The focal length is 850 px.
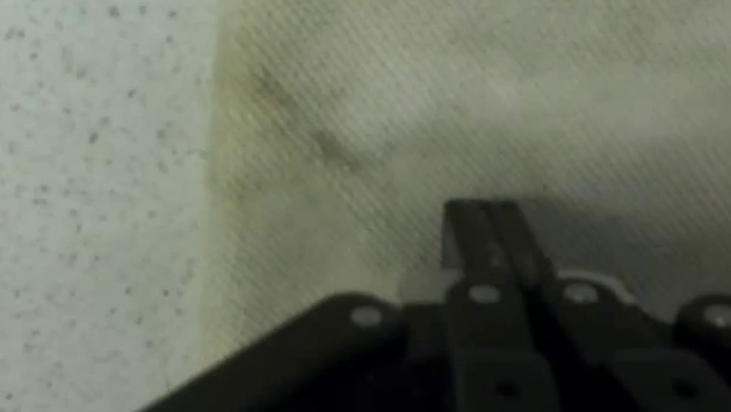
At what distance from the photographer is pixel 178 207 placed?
19.5 centimetres

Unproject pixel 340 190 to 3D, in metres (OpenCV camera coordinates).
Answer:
(-0.006, -0.003, 0.186)

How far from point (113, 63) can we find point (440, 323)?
9.9 cm

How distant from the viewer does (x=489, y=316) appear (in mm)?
125

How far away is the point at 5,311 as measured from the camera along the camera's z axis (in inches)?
8.04

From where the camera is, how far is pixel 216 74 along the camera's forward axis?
0.182 m

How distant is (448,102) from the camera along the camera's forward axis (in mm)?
178

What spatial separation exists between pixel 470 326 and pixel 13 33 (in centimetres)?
12.3

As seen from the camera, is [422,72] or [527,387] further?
[422,72]

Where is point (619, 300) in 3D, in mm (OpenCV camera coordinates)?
(38, 14, 130)

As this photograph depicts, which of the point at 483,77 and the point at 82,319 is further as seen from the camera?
the point at 82,319

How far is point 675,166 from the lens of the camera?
0.605ft

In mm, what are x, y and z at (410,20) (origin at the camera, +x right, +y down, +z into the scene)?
(9, -39, 175)

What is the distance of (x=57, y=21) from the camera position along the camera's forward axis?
7.12 inches

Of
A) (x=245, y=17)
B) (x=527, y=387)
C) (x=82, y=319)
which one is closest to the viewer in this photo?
(x=527, y=387)

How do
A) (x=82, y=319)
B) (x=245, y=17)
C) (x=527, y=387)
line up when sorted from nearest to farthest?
(x=527, y=387) → (x=245, y=17) → (x=82, y=319)

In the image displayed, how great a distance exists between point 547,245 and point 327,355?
3.66 inches

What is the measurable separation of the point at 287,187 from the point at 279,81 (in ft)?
0.077

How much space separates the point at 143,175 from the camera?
19.3cm

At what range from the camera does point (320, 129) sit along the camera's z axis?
0.592 feet
